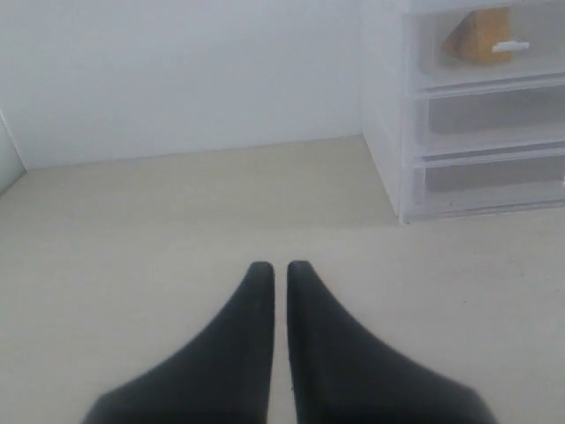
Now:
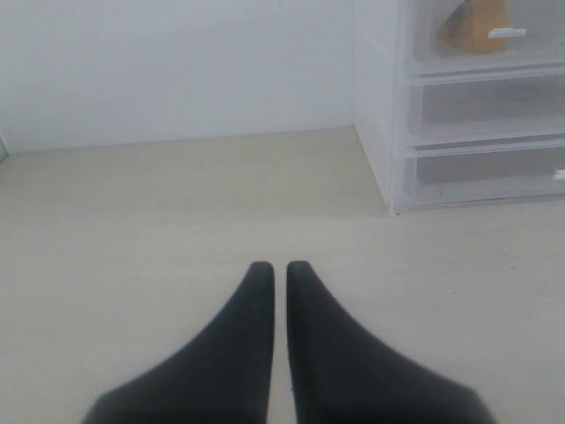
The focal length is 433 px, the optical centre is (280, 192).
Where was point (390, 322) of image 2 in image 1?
[402, 332]
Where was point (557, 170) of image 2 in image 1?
[564, 178]
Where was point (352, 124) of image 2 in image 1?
[360, 134]
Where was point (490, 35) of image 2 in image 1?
[494, 49]
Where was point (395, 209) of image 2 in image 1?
[404, 219]
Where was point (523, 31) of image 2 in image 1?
[527, 44]
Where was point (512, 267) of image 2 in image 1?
[522, 275]
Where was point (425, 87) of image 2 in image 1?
[431, 100]
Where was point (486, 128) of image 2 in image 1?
[493, 138]
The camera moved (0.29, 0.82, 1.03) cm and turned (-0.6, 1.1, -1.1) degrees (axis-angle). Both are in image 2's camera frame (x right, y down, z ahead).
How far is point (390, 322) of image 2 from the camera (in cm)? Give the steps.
Match in image 1: (402, 332)
Lens distortion: small
With the camera's turn undone = (402, 332) rotated by (0.6, -1.1, 1.1) degrees = (390, 329)
Shift in y = 329 − 322 = 7 px, too small to triangulate
Depth by eye ≈ 35.0 cm
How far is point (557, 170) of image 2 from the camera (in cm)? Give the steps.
Match in image 1: (564, 178)
Lens distortion: small
With the camera's turn undone = (564, 178) rotated by (0.6, -1.1, 1.1) degrees = (553, 179)
Shift in y = 179 − 170 = 9 px, too small to triangulate
Depth by eye ≈ 45.2 cm
